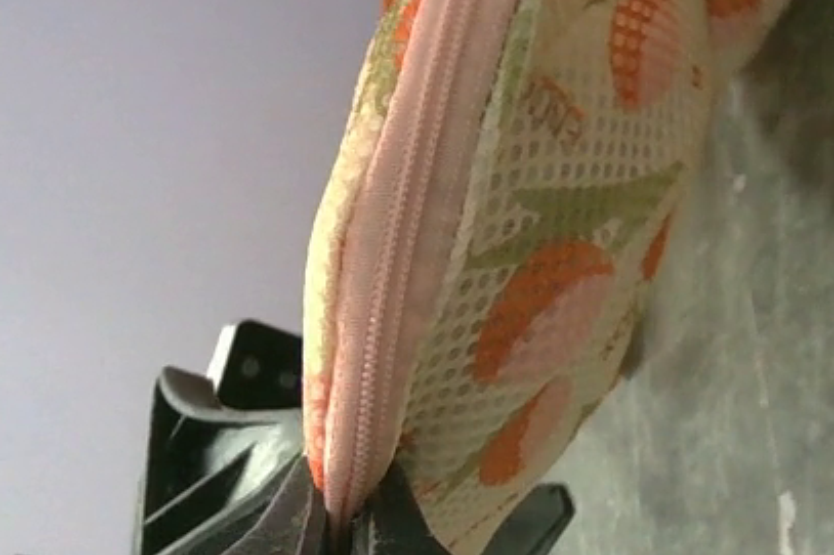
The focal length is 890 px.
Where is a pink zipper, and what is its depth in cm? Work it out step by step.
Pixel: (408, 207)
Endpoints: (365, 170), (463, 200)
Size in the image = √((463 − 365)² + (200 − 170)²) = 102 px
Real size ≈ 1.4 cm
Depth = focal length × real size / size in the image = 890 × 1.4 / 102 = 12.2 cm
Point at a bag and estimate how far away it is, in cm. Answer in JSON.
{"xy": [589, 7], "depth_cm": 13.4}
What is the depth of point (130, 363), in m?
0.878
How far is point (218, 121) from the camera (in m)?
0.906
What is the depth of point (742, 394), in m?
0.363
